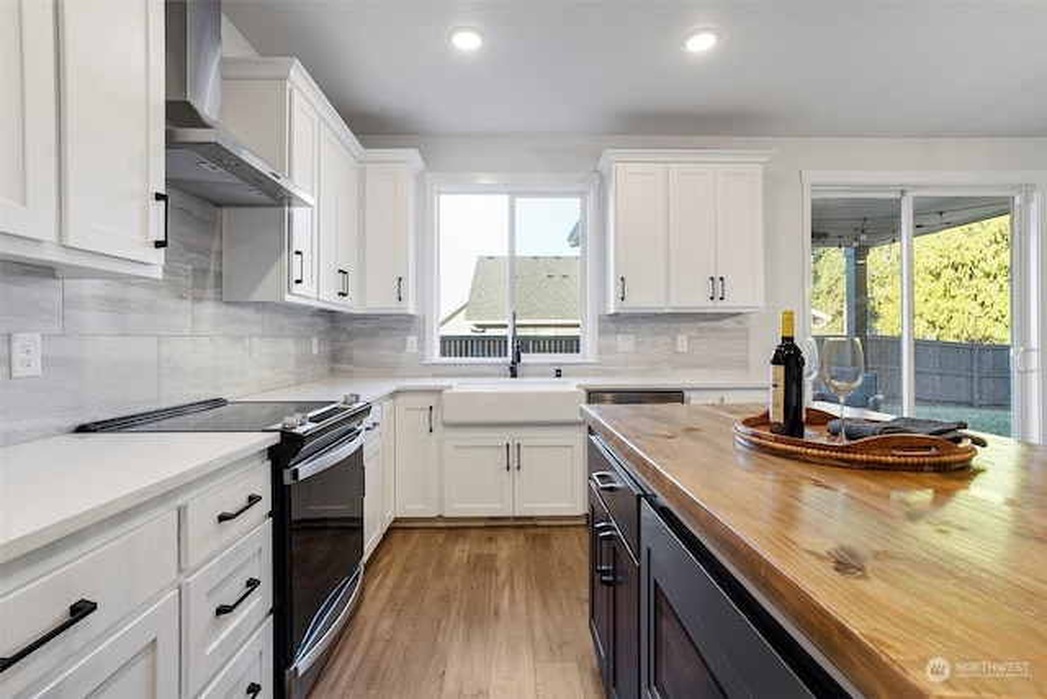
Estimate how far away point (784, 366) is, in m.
1.133
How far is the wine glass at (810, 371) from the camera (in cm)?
123.6
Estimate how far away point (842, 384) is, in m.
1.122
